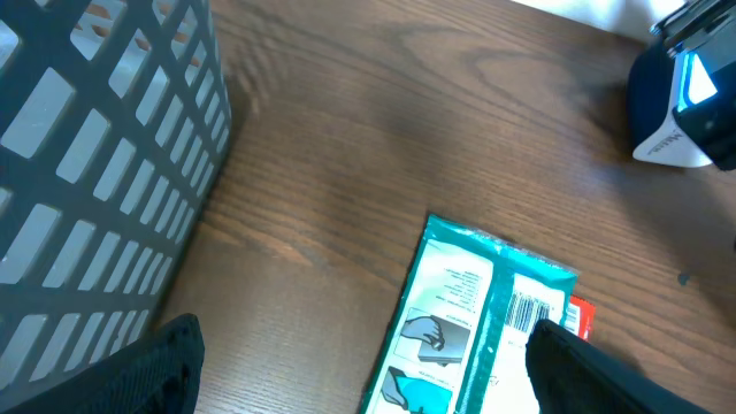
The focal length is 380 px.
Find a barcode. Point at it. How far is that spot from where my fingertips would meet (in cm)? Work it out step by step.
Where the fingertips would meet: pixel (366, 340), depth ≈ 9.5 cm
Barcode: pixel (527, 308), depth ≈ 30.7 cm
Ahead = object depth - fingertip depth = 30.7 - 9.5 = 21.2 cm
Right of the fingertips ≈ 13.0 cm
Down from the fingertips ≈ 4.9 cm
Straight-line distance = √(ahead² + right² + down²) = √(21.2² + 13.0² + 4.9²) = 25.3 cm
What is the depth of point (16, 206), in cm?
11.0
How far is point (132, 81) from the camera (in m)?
0.14
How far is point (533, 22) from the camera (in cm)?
42.1
